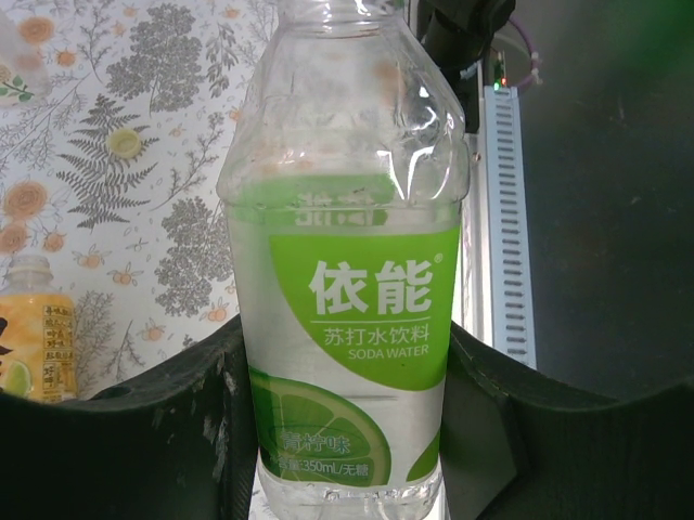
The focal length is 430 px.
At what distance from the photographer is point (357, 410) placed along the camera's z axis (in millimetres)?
101

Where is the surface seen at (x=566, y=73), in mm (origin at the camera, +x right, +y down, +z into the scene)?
(270, -227, 507)

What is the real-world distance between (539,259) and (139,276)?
1.283 ft

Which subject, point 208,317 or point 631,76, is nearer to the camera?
point 208,317

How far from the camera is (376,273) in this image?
0.087 metres

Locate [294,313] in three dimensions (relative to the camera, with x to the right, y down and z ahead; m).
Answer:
(-0.010, 0.011, 0.091)

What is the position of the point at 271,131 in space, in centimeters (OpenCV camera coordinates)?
(-1.4, -2.6, 8.6)

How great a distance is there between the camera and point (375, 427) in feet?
0.337

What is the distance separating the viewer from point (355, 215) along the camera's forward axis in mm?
83

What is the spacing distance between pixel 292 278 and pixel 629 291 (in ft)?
1.466

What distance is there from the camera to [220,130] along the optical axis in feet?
1.485

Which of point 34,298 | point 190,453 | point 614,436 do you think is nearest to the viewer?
point 614,436

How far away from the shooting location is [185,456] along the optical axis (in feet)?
0.232

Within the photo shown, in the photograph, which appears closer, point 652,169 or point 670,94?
point 652,169

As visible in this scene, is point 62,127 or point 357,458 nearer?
point 357,458

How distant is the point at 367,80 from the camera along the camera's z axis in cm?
8.5

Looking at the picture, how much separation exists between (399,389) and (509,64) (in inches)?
20.76

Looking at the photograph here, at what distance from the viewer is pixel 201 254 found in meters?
0.407

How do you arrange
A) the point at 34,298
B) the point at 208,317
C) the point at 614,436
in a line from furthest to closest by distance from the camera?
the point at 208,317 → the point at 34,298 → the point at 614,436

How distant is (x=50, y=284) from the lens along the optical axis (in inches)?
15.29

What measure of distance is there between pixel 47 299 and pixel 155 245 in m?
0.102

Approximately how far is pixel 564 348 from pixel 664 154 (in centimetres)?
26.7

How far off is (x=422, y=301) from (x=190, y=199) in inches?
15.01
